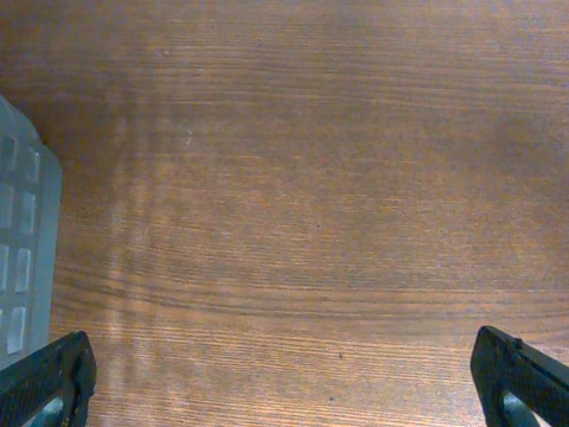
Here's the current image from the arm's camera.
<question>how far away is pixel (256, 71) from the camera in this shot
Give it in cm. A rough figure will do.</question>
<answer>Approximately 32 centimeters.</answer>
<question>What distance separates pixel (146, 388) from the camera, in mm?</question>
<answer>272 millimeters or so.</answer>
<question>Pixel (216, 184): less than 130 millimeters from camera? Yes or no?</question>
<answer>No.</answer>
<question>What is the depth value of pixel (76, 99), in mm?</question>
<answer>I'd say 324 millimeters.</answer>
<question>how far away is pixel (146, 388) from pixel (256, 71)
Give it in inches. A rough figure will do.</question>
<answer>Straight line: 10 inches.</answer>
